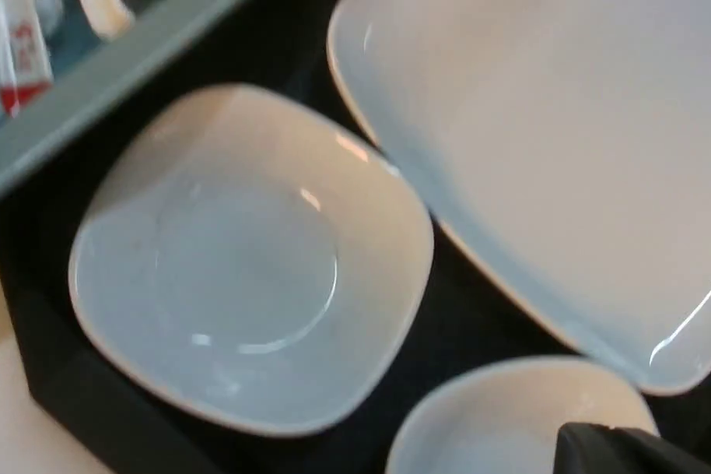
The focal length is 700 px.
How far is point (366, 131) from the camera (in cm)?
29.7
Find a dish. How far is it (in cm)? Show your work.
Pixel: (250, 265)
Edges: (104, 181), (399, 345)
Span in pixels = sqrt((399 - 104)^2 + (345 - 181)^2) = 338 px
Physical span ≈ 12.6 cm
Distance = focal length * physical span / span in pixels = 700 * 12.6 / 338 = 26.1 cm
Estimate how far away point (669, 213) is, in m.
0.34
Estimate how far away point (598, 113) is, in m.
0.34
